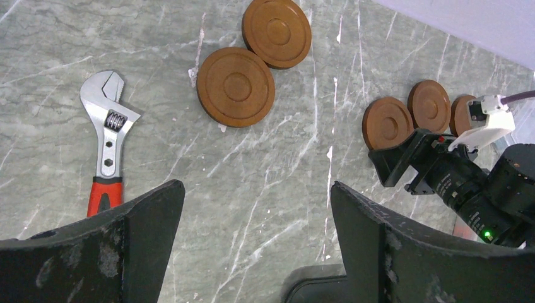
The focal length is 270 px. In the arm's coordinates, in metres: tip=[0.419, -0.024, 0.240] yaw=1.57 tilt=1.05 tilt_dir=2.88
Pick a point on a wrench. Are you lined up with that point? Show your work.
Wrench: pixel (114, 118)
Spot straight below the gripper: (193, 182)
Gap right in the picture ≈ -0.094 m
Gap up in the picture ≈ 0.072 m
Picture right, in the arm's axes = (cos(yaw), sin(yaw)) = (cos(1.57), sin(1.57)) = (0.001, 1.000)
Picture up, in the arm's axes = (-sin(yaw), cos(yaw)) = (-1.000, 0.001)
Move = gap right · picture right + gap up · picture up = -0.094 · (0.001, 1.000) + 0.072 · (-1.000, 0.001) = (-0.072, -0.094) m
New position = tip + move = (0.419, -0.024) + (-0.072, -0.094) = (0.347, -0.118) m
Length of the move = √((-0.072)² + (-0.094)²) = 0.118 m
Lined up (within 0.02 m)? 0.118 ≥ 0.02, so no
